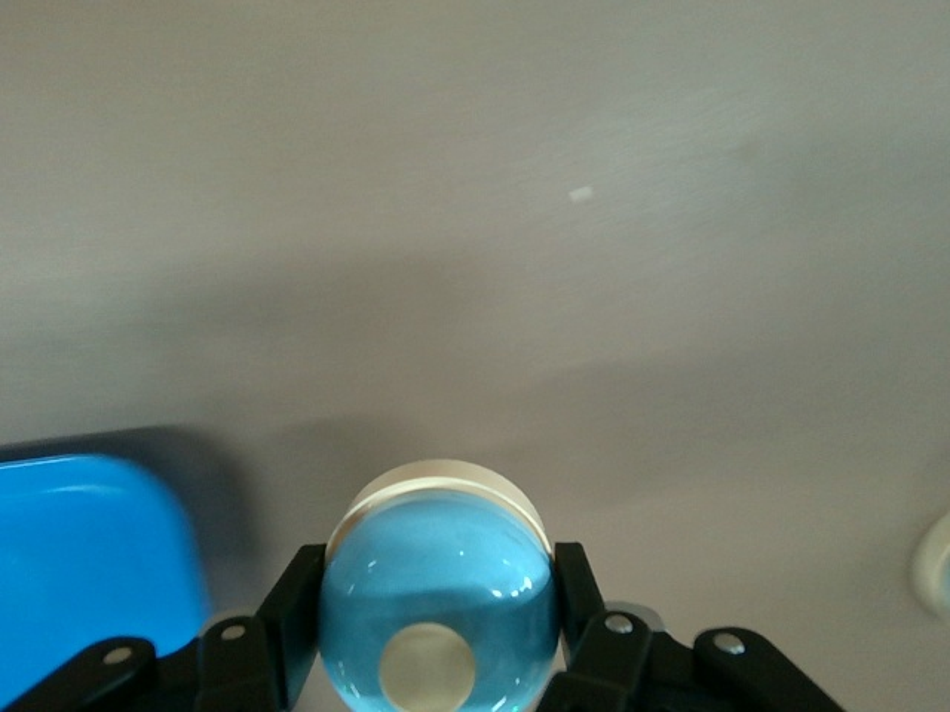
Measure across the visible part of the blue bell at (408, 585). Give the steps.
True size ≈ 5.4 cm
Opposite edges: (322, 585), (555, 585)
Apparent size = 555 - 322 = 233 px
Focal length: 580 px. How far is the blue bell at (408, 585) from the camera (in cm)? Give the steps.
Distance = focal length · true size / apparent size = 580 · 5.4 / 233 = 13.4 cm
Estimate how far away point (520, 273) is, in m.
0.242
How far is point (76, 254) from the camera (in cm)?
23.1
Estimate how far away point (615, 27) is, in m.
0.224
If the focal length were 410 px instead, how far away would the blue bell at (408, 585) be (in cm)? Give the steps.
Distance = focal length · true size / apparent size = 410 · 5.4 / 233 = 9.5 cm
